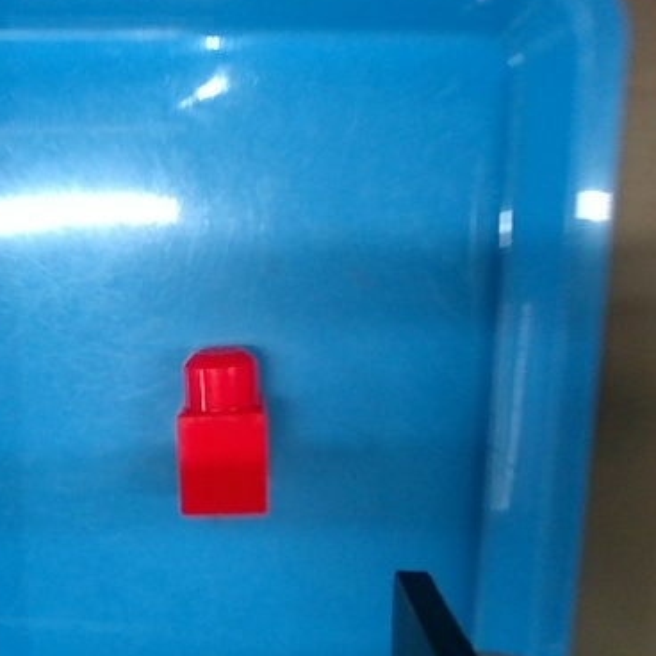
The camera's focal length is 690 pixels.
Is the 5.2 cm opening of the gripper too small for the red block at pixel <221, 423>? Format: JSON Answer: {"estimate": false}
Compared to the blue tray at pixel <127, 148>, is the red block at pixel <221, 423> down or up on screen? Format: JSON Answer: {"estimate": "down"}
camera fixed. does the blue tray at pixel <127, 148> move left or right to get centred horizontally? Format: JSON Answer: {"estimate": "right"}
